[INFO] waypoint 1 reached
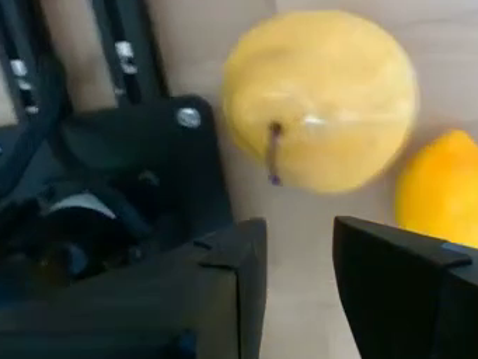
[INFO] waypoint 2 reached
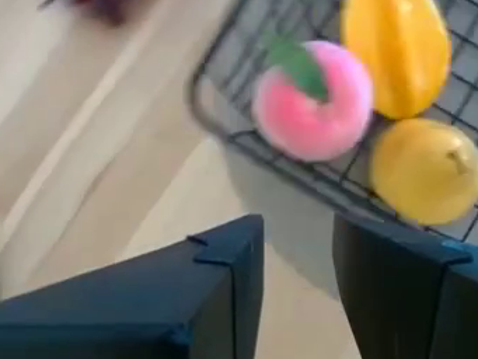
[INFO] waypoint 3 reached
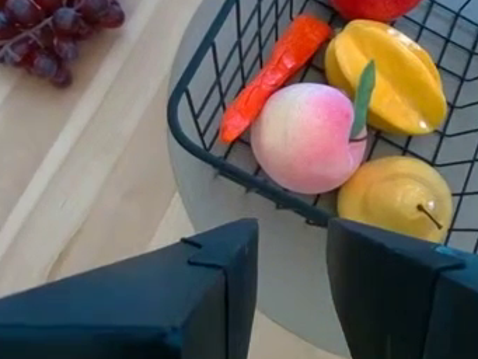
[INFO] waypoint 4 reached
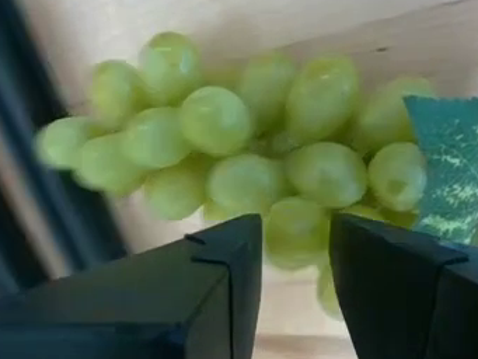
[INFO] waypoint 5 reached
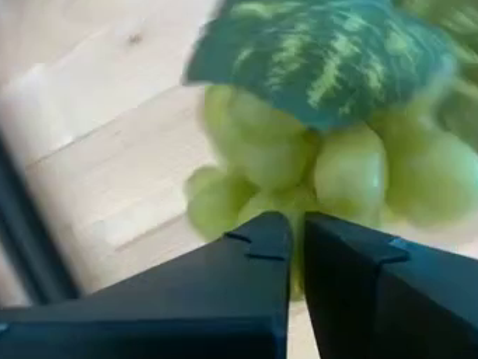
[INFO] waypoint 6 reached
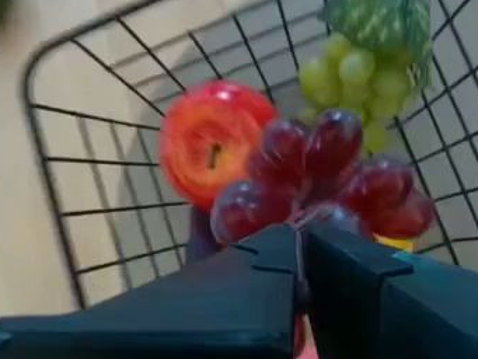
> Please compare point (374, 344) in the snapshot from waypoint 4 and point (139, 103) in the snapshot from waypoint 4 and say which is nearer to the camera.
point (374, 344) in the snapshot from waypoint 4
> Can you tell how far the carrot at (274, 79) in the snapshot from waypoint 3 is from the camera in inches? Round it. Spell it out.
twelve inches
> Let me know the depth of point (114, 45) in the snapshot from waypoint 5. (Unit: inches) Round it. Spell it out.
ten inches
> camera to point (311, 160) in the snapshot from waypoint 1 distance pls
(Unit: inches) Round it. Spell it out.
six inches
